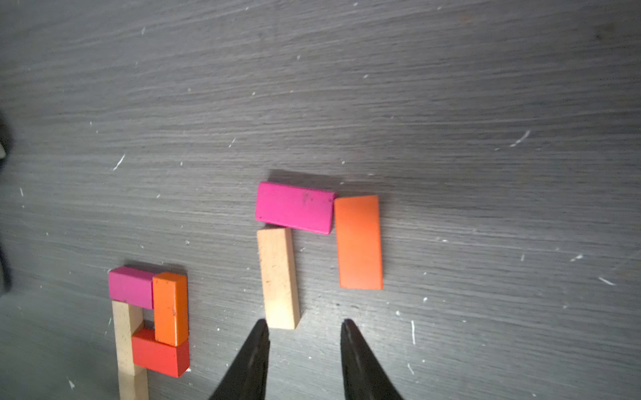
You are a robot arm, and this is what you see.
<question>Estimate the distance between the camera and point (496,353). Tell me briefly.</question>
<answer>Estimated at 0.146 m.</answer>
<question>How far back from the lens is point (289,210)? Answer in a sentence.</question>
<answer>I'd say 0.166 m.</answer>
<question>Need the closer of point (76,276) and point (427,279) to the camera. Tell me briefly.</question>
<answer>Closer: point (427,279)</answer>
<question>Can you tell how far point (198,207) is from the camera? Tell me briefly.</question>
<answer>0.209 m from the camera.</answer>
<question>Range to point (215,236)? Tell me briefly.</question>
<answer>About 0.206 m from the camera.</answer>
<question>Give an estimate of the distance between point (496,353) and point (289,210). Answer in a sentence.</question>
<answer>It's about 0.164 m.</answer>
<question>Along the viewing direction, how far away is point (296,248)? Answer in a sentence.</question>
<answer>The depth is 0.183 m.</answer>
